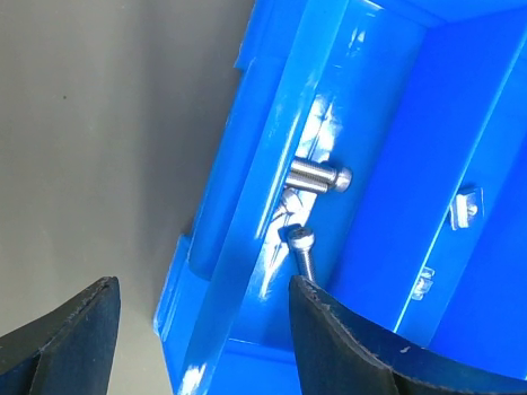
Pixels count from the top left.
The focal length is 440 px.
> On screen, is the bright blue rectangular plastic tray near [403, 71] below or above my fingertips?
The bright blue rectangular plastic tray near [403, 71] appears above the fingertips in the image.
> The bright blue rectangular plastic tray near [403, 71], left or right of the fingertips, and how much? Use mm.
About 96mm to the right, I think.
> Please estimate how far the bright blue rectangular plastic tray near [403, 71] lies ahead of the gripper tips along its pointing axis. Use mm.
Close to 114mm.
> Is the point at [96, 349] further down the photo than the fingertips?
Yes.
